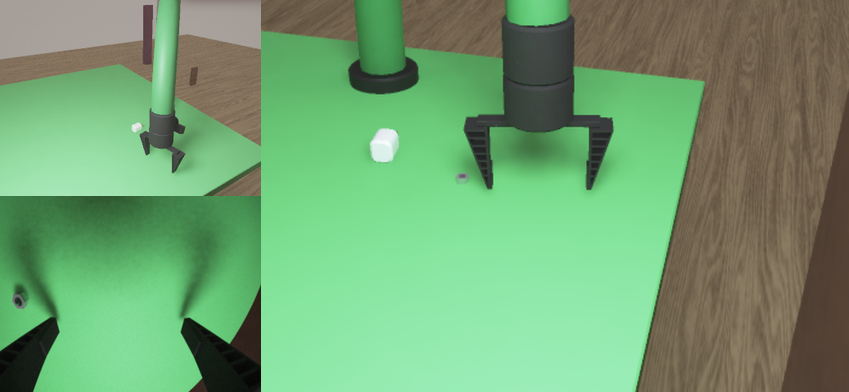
Is the nut at [18, 301] out past 4 centimetres from the camera? True or false?
True
I need to know which of the point at [88, 366] and the point at [176, 225] is farther from the camera.
The point at [88, 366]
The point at [218, 213] is how far from the camera? (Unit: centimetres) A rough figure will do. Write numbers in words.
Eight centimetres
How much farther into the scene does the point at [183, 380] lie than the point at [201, 245]? (Unit: centimetres) A rough figure will do. Write numbers in words.
Seven centimetres
What's the distance to the point at [95, 245] from the camera position? (Unit: centimetres) A rough figure will do. Write numbers in words.
Eight centimetres
Give the 3D distance separating the point at [88, 366] and the nut at [18, 301]. (Unit: centimetres) A rough figure will do. Write numbers in words.
Nine centimetres
How far off is the point at [255, 227] from whoever took this picture? (Unit: centimetres) A rough figure will do. Write numbers in words.
Eight centimetres
